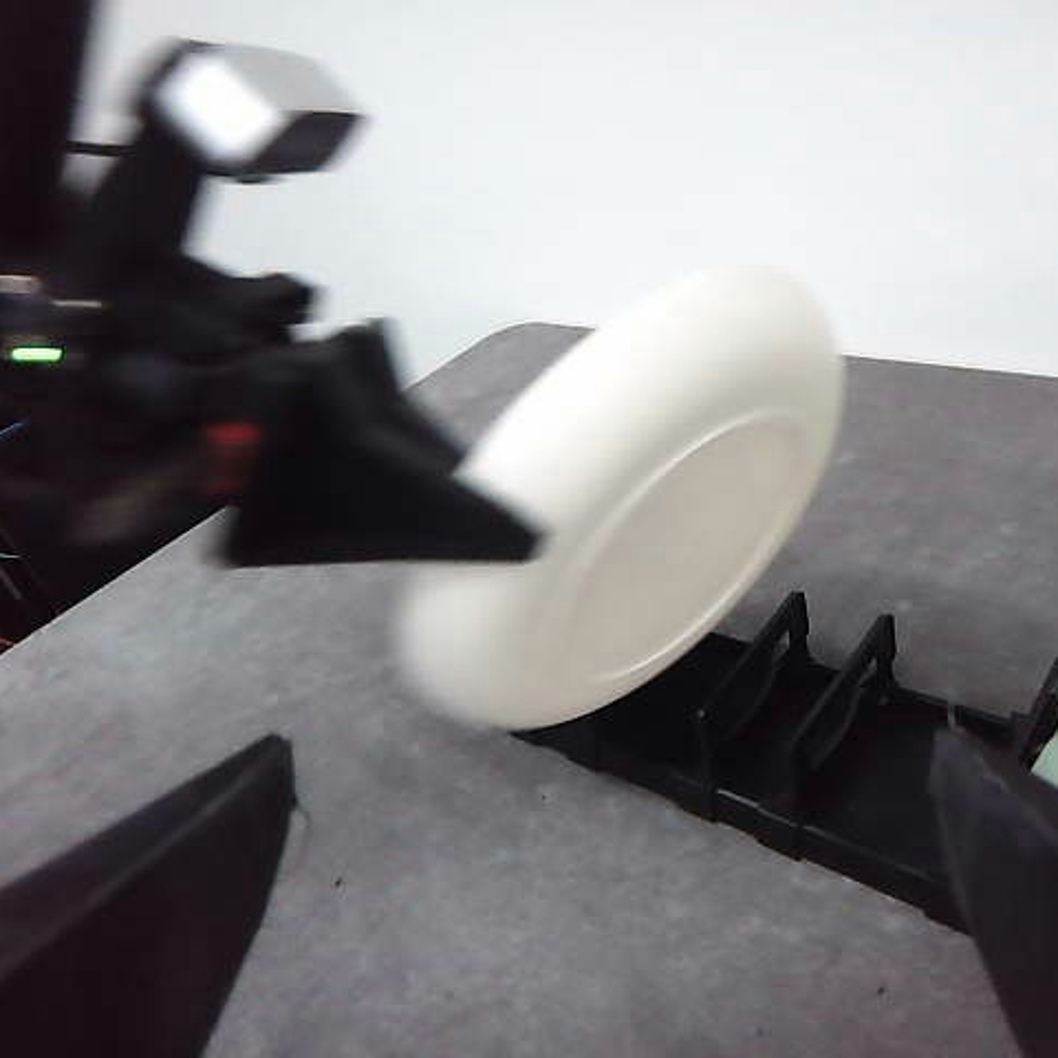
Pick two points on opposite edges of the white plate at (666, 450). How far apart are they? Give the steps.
Actual size ≈ 20.2 cm
Edge pixels: (429, 698), (817, 310)
Size in the image = √((817 − 429)² + (698 − 310)²) = 549 px
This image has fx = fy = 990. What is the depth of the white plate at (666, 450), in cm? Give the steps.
Distance = focal length × actual size / size in the image = 990 × 20.2 / 549 = 36.4 cm
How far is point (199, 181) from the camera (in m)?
0.27
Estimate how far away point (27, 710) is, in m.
0.78
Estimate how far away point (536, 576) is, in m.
0.33
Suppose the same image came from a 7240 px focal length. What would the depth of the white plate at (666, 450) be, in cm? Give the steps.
Distance = focal length × actual size / size in the image = 7240 × 20.2 / 549 = 266.4 cm
